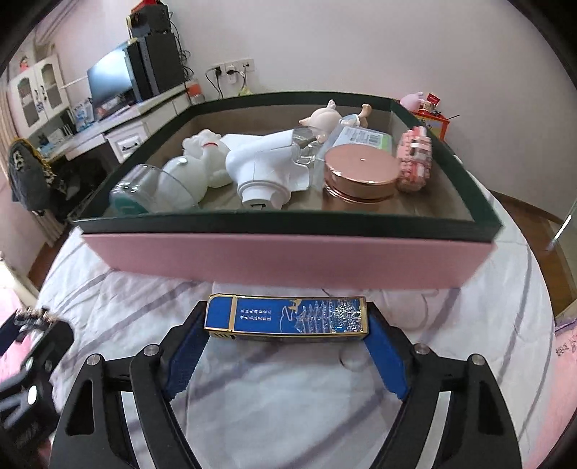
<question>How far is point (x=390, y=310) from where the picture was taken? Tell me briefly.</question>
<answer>Close to 11.5 cm.</answer>
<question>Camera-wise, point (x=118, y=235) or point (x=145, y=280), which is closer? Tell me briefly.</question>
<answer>point (x=118, y=235)</answer>
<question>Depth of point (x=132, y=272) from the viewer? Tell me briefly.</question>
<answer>About 14.5 cm.</answer>
